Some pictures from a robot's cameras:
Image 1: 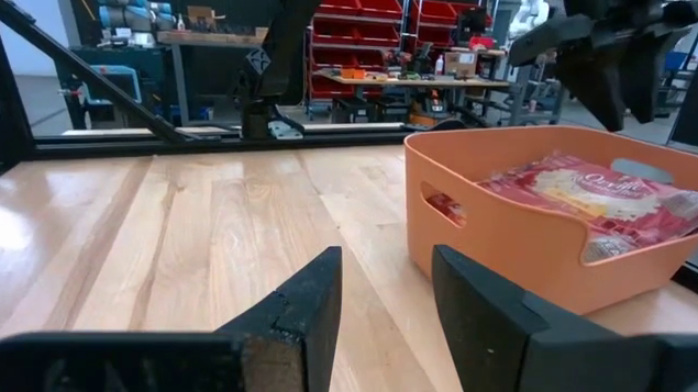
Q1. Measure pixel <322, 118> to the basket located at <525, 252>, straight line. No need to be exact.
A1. 3.4 m.

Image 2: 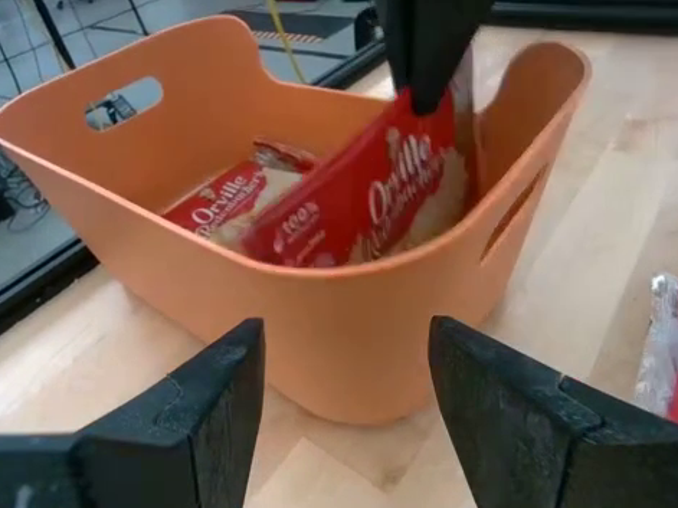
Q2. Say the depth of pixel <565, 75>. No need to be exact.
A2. 0.2 m.

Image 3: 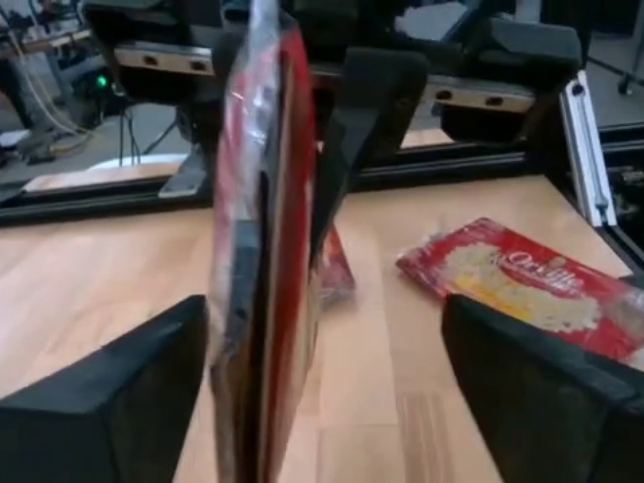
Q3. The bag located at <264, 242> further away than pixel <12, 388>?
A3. No.

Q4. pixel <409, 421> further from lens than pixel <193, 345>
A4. Yes.

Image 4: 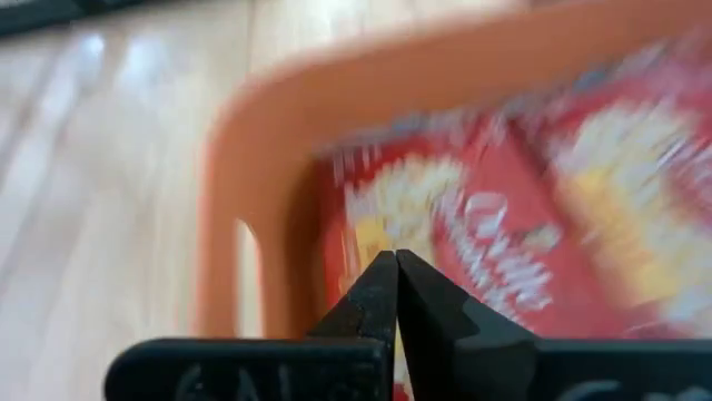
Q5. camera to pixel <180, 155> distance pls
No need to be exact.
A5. 0.3 m.

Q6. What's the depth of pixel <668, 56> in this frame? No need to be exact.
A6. 0.2 m.

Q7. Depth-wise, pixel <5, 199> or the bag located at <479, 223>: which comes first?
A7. The bag located at <479, 223>.

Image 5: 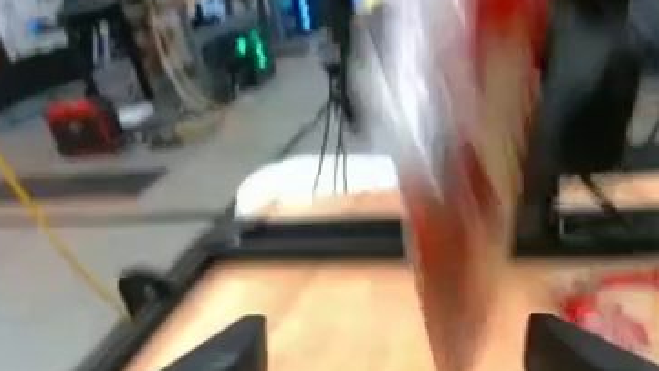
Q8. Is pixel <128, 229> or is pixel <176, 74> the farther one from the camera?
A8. Pixel <176, 74>.

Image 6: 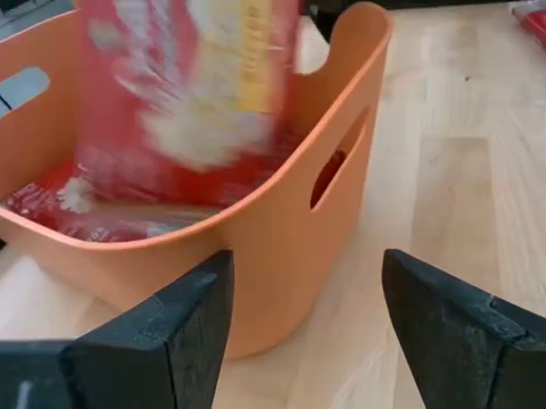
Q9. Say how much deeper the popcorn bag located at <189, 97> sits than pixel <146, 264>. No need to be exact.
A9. 0.1 m.

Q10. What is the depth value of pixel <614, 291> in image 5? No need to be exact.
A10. 0.5 m.

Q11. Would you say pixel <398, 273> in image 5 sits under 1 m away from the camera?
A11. Yes.

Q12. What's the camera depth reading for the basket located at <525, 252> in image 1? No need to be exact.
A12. 0.2 m.

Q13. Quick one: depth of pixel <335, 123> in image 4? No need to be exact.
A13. 0.2 m.

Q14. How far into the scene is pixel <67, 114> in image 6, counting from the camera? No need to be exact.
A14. 0.3 m.

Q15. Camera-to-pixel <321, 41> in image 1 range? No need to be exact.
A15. 3.5 m.

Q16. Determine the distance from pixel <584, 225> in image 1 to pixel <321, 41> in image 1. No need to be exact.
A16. 3.7 m.

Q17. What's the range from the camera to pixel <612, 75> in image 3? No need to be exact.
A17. 3.2 m.

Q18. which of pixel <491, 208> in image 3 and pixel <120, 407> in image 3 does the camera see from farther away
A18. Pixel <491, 208> in image 3.

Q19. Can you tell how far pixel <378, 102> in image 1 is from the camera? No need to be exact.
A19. 3.0 m.

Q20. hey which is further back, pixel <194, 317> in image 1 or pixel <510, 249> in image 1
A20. Pixel <194, 317> in image 1.

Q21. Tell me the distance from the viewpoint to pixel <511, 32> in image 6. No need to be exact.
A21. 0.4 m.

